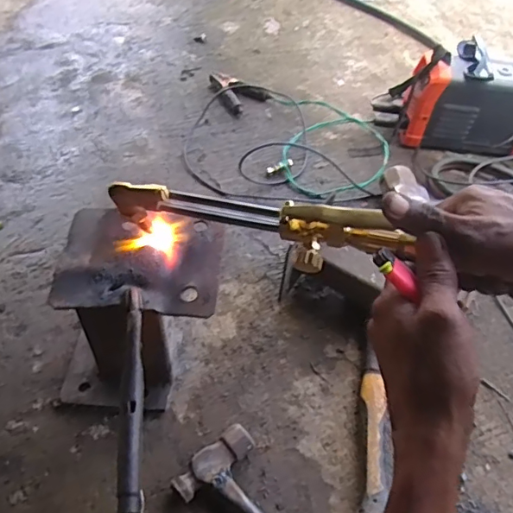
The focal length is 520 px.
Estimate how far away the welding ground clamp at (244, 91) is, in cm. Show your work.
Endpoints: (209, 75), (271, 98)
Real size ≈ 14.5 cm
Apparent size = sqrt((271 - 209)^2 + (98 - 75)^2) = 66 px
Depth = focal length * real size / apparent size = 520 * 14.5 / 66 = 114.2 cm
